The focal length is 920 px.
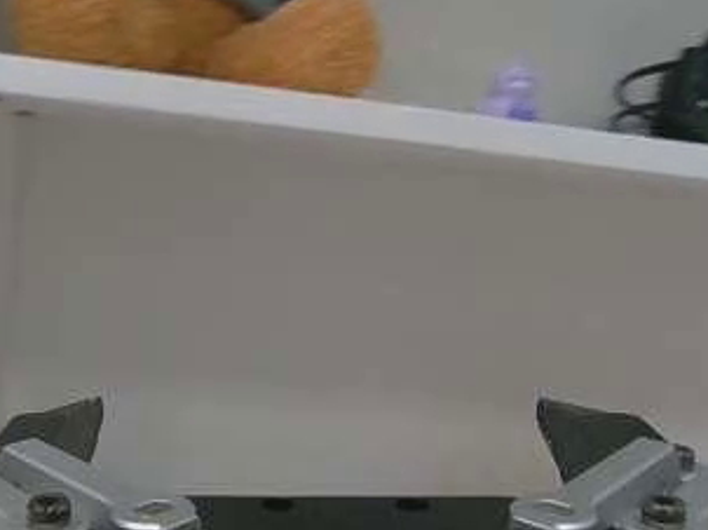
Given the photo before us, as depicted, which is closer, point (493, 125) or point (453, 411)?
point (493, 125)

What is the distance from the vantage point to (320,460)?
717 millimetres

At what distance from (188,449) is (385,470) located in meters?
0.153

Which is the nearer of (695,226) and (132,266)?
(132,266)

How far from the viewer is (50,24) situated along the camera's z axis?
17.05 inches

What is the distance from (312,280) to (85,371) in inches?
7.21

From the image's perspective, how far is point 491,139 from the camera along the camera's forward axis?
0.474 m

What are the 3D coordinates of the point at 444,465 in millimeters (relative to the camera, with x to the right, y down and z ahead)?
(69, 156, 737)

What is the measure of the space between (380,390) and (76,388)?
0.231 m

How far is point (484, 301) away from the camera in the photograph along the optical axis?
0.730m

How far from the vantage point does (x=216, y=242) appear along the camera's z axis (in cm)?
68.4

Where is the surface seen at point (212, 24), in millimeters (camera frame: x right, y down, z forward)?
(-85, -144, 537)

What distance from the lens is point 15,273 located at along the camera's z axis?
65.8 centimetres

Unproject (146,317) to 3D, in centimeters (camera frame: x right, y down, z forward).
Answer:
(-15.5, 3.9, 68.1)

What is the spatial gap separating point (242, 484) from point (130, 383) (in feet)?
0.380

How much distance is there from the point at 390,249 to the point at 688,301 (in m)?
0.249

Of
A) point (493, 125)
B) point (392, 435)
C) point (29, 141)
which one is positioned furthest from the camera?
point (392, 435)

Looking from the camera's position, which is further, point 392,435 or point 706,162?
point 392,435

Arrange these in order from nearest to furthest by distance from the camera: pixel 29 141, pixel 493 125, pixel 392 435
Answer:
pixel 493 125 → pixel 29 141 → pixel 392 435

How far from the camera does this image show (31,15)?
43.3cm

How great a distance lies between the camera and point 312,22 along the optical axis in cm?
48.6

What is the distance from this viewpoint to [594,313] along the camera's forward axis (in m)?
0.749

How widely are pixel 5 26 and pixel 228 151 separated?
0.214m
